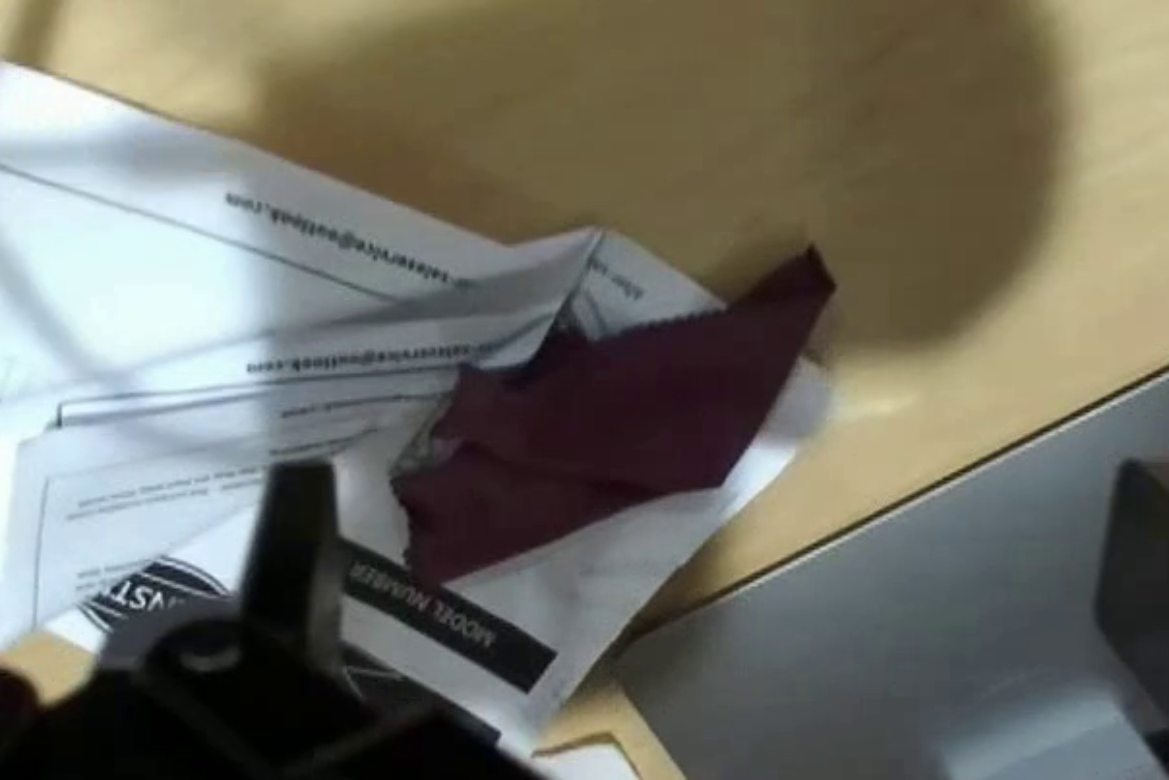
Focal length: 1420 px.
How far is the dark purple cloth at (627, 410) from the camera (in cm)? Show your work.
Real size ~ 13.4 cm
Opposite edges: (398, 493), (801, 349)
Size in the image = sqrt((801 - 398)**2 + (493 - 349)**2) = 428 px
Distance from the camera = focal length * real size / size in the image = 1420 * 13.4 / 428 = 44.5 cm
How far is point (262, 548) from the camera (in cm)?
13.4
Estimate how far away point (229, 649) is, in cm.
11.5
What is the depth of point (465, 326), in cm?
42.8
